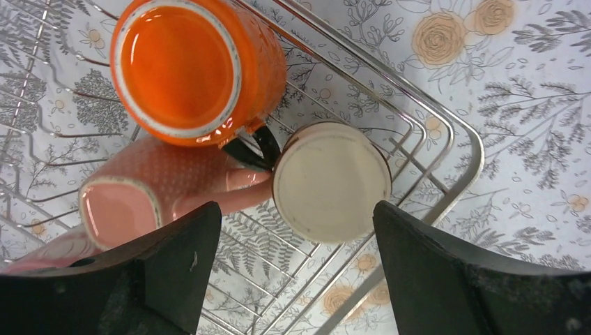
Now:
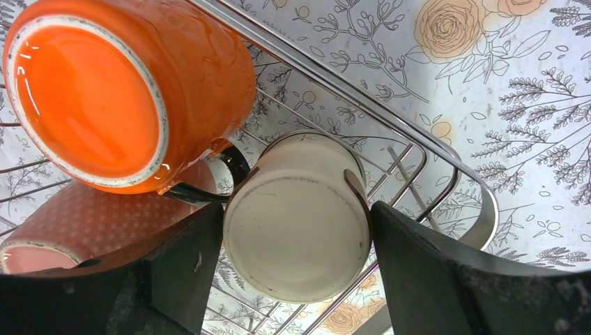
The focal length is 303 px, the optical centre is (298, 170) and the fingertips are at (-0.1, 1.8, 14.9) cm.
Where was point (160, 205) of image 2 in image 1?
[206, 167]
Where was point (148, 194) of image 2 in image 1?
[206, 149]
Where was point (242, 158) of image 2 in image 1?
[272, 137]
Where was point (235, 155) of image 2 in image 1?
[264, 136]
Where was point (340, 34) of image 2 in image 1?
[353, 43]
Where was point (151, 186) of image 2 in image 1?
[215, 137]
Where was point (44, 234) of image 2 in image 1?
[123, 173]
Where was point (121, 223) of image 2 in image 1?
[180, 173]
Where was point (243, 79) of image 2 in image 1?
[281, 68]
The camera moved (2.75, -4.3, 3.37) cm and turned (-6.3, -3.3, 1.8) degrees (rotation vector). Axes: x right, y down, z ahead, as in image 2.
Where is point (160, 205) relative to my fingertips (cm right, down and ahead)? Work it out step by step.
Match in image 1: (206, 167)
Lens distortion: small
With the camera's turn undone = (206, 167) rotated by (6.3, 3.3, -1.8) degrees = (224, 136)
Shift in y = 136 - 205 = -69 px
Pixels from centre = 136 - 170 = -34 px
Depth = (focal length · move down - pixels from centre · move ahead) / shift = (303 · (-4.3) - (-34) · 3.37) / (-69) = (-1302.9 - (-114.58)) / (-69) = -1188.32 / (-69) = 17.2 cm
Right of the camera = (x - centre x) · depth / focal length = (160 - 298) · 17.2 / 303 = -7.8 cm
Down from the camera = (y - centre y) · depth / focal length = (205 - 170) · 17.2 / 303 = 2.0 cm
Offset = (right, down, depth) - fingertips = (-7.8, 2.0, 17.2) - (-0.1, 1.8, 14.9) = (-7.7, 0.2, 2.3) cm
Would closing now pinch that exact spot? no
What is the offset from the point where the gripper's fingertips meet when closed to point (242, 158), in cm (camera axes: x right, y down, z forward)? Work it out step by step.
Match in image 1: (272, 137)
Lens distortion: small
With the camera's turn undone = (272, 137) rotated by (6.3, 3.3, -1.8) degrees = (288, 103)
Shift in y = 103 - 158 = -55 px
Pixels from centre = 103 - 170 = -67 px
Depth = (focal length · move down - pixels from centre · move ahead) / shift = (303 · (-4.3) - (-67) · 3.37) / (-55) = (-1302.9 - (-225.79)) / (-55) = -1077.11 / (-55) = 19.6 cm
Right of the camera = (x - centre x) · depth / focal length = (242 - 298) · 19.6 / 303 = -3.6 cm
Down from the camera = (y - centre y) · depth / focal length = (158 - 170) · 19.6 / 303 = -0.8 cm
Offset = (right, down, depth) - fingertips = (-3.6, -0.8, 19.6) - (-0.1, 1.8, 14.9) = (-3.5, -2.6, 4.7) cm
Would closing now pinch that exact spot? no
